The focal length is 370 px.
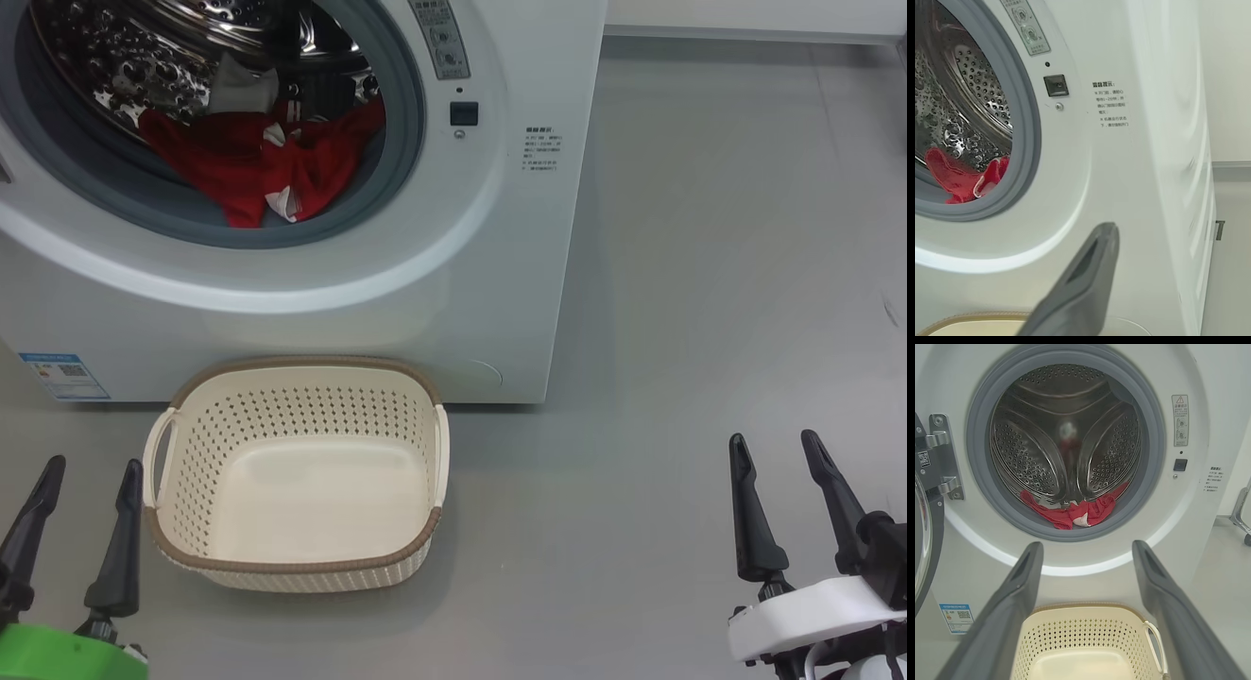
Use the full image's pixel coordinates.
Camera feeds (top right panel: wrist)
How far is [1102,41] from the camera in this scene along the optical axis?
35.5 centimetres

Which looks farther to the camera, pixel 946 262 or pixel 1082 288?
pixel 946 262

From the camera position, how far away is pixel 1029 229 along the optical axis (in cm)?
51.7

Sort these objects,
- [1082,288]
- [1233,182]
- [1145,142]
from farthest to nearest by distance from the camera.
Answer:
[1233,182], [1145,142], [1082,288]

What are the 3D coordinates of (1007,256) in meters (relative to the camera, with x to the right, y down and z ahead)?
(-0.107, 0.127, 0.551)

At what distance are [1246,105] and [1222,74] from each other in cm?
10.0

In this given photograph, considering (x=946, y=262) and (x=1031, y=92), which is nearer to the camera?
(x=1031, y=92)

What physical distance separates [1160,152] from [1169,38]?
0.513 ft

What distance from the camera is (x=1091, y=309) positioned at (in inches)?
3.41

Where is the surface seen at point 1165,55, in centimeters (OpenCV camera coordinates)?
(9.5, -12.9, 43.8)

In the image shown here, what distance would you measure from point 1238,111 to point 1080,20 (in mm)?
692

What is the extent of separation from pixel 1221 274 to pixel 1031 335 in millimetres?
739

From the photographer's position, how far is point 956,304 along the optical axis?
2.030 ft

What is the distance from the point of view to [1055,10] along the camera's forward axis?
1.176 feet

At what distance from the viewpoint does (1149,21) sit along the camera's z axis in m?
0.379

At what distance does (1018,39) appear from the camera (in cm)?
40.5

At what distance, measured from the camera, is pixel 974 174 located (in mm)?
623

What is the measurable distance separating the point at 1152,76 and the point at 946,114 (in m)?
0.414

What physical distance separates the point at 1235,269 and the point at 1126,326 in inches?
13.14

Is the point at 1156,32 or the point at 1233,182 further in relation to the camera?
the point at 1233,182

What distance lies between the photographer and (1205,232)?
685mm

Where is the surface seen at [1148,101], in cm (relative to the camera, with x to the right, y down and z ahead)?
(6.4, -6.6, 37.3)

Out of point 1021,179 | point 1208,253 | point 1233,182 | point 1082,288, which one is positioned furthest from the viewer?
point 1233,182
